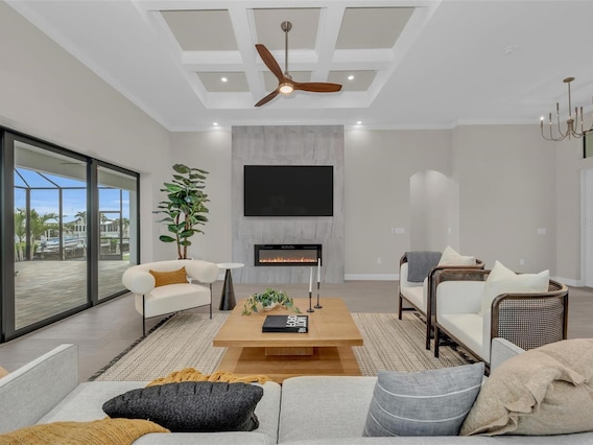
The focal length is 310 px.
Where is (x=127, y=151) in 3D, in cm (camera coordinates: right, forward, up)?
(-256, 460, 107)

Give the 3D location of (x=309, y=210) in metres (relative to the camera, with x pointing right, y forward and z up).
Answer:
(0.25, 6.06, 0.23)

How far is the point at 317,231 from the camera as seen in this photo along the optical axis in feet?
19.9

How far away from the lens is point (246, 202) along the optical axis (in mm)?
6038

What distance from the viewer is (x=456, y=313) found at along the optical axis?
8.76ft

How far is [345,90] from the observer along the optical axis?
5.28 metres

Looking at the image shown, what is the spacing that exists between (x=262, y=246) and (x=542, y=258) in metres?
5.38

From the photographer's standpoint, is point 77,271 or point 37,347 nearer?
point 37,347

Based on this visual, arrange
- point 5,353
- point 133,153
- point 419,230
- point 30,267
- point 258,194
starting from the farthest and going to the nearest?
point 419,230 > point 258,194 > point 133,153 > point 30,267 > point 5,353

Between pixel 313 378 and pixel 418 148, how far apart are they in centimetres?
580

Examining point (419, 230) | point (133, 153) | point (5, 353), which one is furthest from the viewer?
point (419, 230)

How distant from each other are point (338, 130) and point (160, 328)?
184 inches

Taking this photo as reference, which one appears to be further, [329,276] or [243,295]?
[329,276]

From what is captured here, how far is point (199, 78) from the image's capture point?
15.6ft

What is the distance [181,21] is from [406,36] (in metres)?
2.54

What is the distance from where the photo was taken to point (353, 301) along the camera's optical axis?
463 centimetres

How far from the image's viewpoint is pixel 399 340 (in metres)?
3.10

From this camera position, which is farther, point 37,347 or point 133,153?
point 133,153

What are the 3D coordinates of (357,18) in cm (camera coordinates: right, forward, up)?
(66, 340, 223)

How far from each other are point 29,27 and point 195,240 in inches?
160

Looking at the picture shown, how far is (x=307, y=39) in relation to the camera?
147 inches

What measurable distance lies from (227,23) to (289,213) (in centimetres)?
341

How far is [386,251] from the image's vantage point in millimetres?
6291
